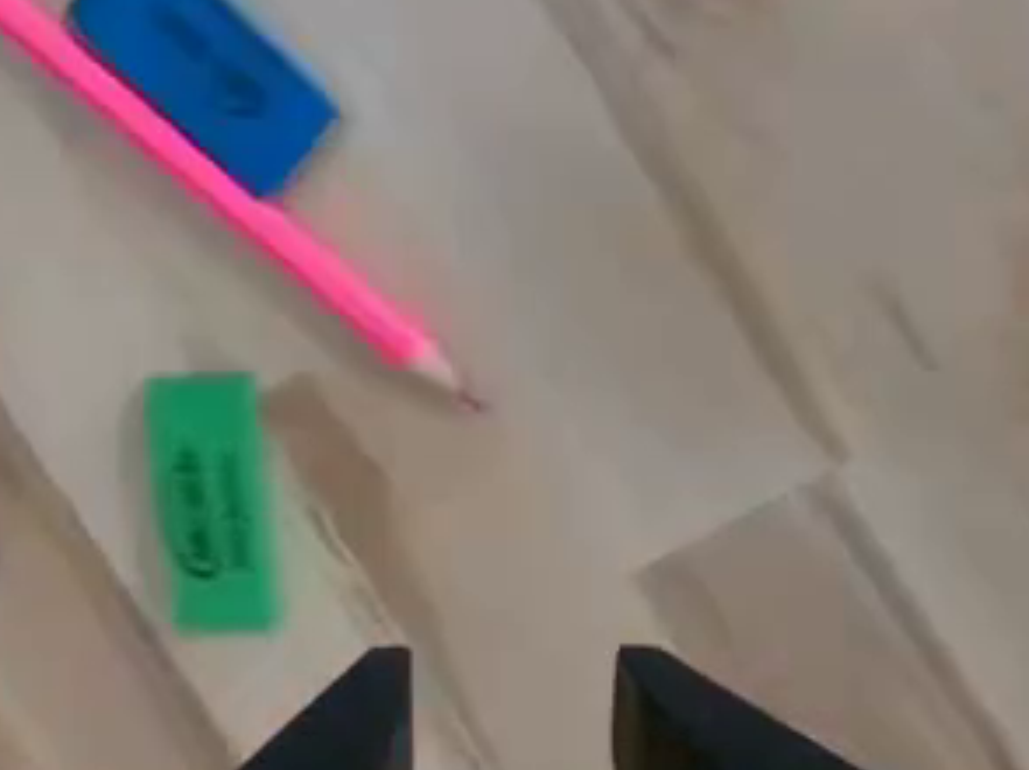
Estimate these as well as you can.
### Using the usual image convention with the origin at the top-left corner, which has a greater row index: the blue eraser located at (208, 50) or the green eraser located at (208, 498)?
the green eraser

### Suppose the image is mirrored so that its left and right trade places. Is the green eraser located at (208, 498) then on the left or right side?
right

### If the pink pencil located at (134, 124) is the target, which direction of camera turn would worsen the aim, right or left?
right

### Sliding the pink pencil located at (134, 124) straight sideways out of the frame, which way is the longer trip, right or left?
right

